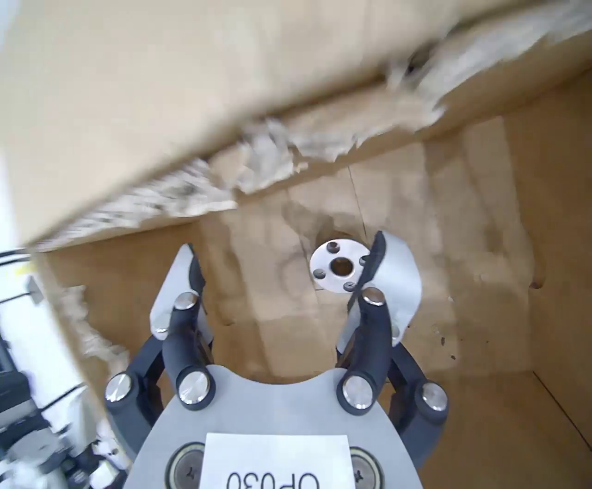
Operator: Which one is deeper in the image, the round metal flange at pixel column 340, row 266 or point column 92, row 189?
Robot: round metal flange at pixel column 340, row 266
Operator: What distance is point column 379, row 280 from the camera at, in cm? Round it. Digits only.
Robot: 9
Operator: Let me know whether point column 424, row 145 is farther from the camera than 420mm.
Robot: nope
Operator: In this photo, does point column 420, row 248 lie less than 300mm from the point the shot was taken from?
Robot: yep
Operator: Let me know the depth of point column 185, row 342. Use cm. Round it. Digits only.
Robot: 7
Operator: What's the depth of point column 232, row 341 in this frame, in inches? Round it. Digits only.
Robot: 11
